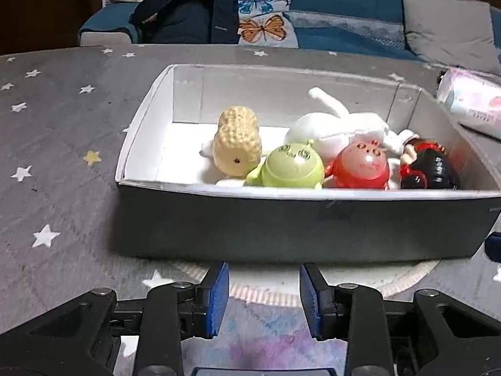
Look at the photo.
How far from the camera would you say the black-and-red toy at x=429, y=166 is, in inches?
11.3 inches.
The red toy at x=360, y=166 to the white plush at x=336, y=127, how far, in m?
0.056 metres.
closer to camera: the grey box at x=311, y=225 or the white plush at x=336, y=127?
The grey box.
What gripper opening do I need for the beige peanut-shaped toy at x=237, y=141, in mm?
39 millimetres.
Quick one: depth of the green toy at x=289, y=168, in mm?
273 millimetres.
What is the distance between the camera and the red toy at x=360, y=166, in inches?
11.3 inches.
